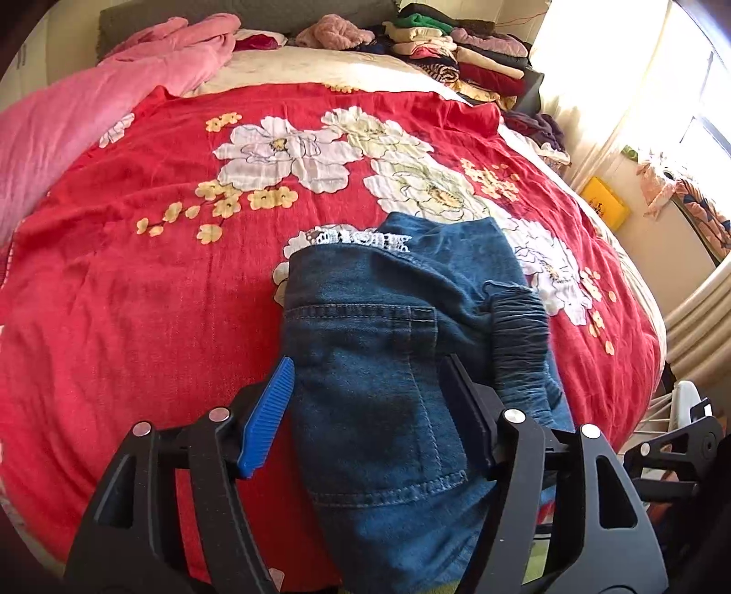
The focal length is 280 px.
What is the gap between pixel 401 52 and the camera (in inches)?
47.77

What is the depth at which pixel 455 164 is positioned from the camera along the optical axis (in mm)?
354

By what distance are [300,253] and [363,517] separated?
14.0cm

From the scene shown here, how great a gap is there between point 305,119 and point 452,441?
0.388 metres

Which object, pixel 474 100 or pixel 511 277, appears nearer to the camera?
pixel 511 277

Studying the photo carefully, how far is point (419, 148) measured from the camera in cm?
35.0

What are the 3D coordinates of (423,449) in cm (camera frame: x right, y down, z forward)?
(2.5, 6.9, 10.6)

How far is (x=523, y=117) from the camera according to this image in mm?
1215

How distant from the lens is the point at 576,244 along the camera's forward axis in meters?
0.298

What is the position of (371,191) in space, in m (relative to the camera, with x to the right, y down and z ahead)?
(0.006, -0.096, 0.258)

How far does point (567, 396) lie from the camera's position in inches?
6.90

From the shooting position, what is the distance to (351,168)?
0.271 meters

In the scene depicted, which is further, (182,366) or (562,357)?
(562,357)

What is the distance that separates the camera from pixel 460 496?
0.095 m

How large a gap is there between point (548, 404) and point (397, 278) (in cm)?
10.8

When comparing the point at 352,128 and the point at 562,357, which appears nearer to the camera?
the point at 562,357

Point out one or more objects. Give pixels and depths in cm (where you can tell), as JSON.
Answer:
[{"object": "pink blanket", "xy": [67, 119]}, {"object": "gathered elastic waistband", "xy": [521, 337], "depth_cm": 12.5}, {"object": "red flowered bedspread", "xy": [136, 296], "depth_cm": 15.2}, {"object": "blue denim pants", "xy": [394, 347], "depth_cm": 13.3}]

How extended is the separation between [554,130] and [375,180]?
1.660 meters
